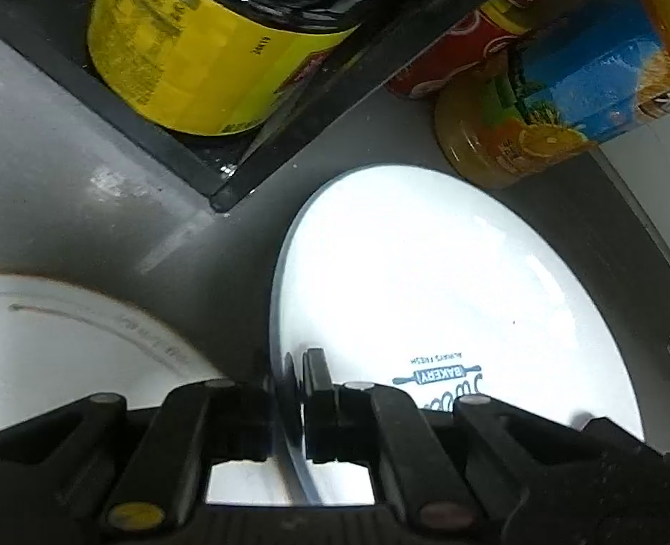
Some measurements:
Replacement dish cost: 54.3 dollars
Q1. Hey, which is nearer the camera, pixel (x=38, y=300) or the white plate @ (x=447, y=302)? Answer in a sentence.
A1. Between the white plate @ (x=447, y=302) and pixel (x=38, y=300), the nearer to the camera turns out to be pixel (x=38, y=300).

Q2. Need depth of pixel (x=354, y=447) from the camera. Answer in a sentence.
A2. Pixel (x=354, y=447) appears at a camera distance of 0.106 m.

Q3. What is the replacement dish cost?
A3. 54.3 dollars

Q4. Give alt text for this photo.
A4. A black robot gripper holds the rim of a white plate on a grey surface, with colourful containers nearby.

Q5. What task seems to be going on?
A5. Grasping a plate by its rim

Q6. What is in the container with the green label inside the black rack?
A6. The label on the container in the black rack is yellow, not green, and its contents can't be made out.

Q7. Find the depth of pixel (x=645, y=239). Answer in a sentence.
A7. Pixel (x=645, y=239) sits 0.396 m from the camera.

